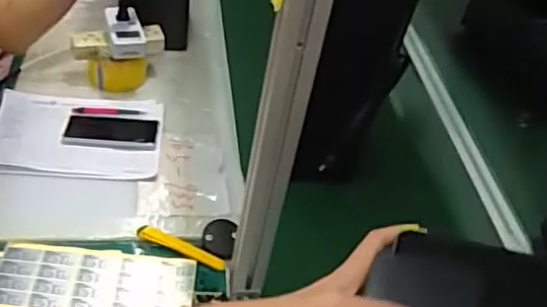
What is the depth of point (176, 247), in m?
0.926
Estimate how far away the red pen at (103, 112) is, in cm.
114.2
